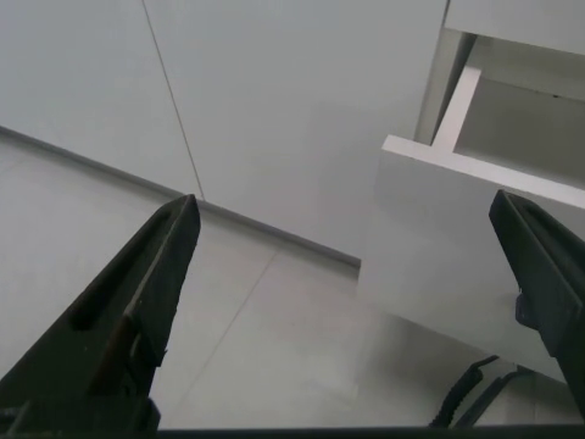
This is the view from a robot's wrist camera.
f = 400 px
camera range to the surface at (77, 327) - 8.2 cm.
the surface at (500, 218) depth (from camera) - 12.2 cm.
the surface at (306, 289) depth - 72.4 cm.
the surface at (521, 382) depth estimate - 60.6 cm.
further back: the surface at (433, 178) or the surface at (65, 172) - The surface at (65, 172).
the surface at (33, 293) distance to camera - 74.8 cm.
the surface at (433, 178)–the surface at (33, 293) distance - 75.9 cm.
